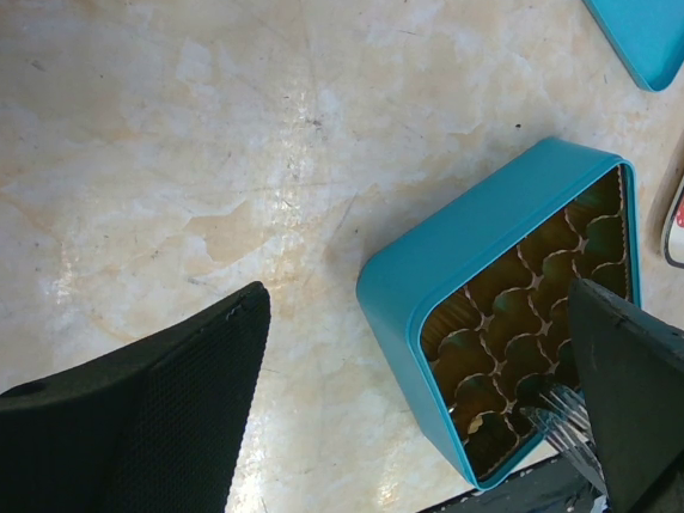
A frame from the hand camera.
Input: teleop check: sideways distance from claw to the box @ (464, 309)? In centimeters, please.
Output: Right: 2.6 cm.
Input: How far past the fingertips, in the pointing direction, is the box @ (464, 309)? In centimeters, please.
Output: 7.6 cm.
